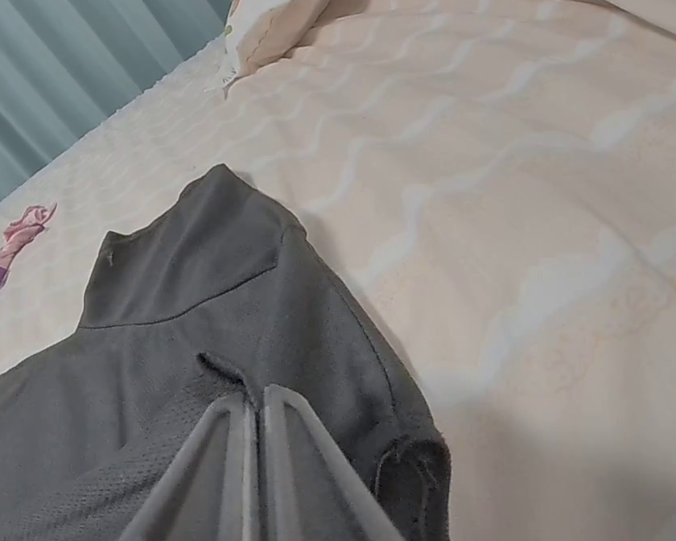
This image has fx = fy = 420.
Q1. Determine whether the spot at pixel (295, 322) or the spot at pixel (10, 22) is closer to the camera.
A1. the spot at pixel (295, 322)

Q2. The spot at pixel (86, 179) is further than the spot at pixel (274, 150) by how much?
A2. 31.4cm

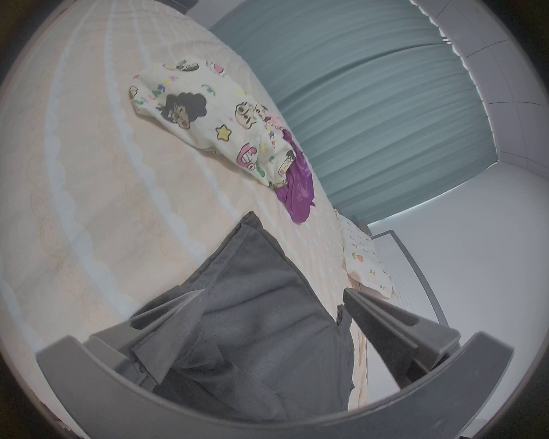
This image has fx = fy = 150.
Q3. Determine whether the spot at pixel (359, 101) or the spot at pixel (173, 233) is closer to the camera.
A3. the spot at pixel (173, 233)

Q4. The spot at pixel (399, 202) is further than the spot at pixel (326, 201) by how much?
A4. 29.9cm

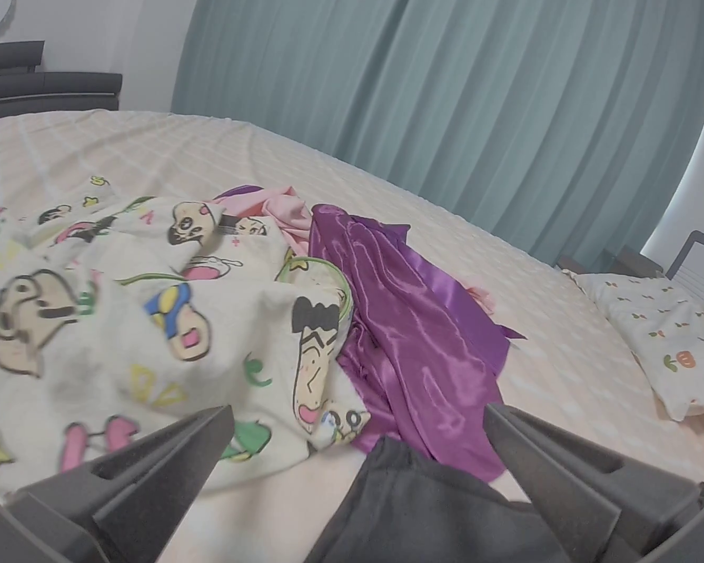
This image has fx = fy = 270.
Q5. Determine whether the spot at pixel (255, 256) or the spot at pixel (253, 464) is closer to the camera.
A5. the spot at pixel (253, 464)

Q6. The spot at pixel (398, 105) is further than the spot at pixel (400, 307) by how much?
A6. 97.7cm

